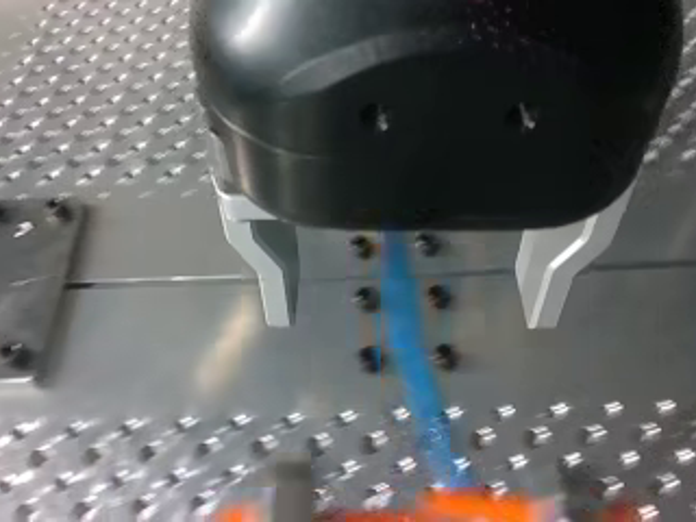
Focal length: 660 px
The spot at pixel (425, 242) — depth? 30 centimeters.
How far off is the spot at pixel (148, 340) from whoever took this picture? 27 centimeters.
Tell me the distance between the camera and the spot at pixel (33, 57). 40 centimeters.
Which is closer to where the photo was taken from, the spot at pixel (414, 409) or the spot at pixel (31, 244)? The spot at pixel (414, 409).
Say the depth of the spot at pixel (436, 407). 25 centimeters.
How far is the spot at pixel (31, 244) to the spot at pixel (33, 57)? 16 centimeters.
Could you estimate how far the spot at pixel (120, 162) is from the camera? 34 centimeters.
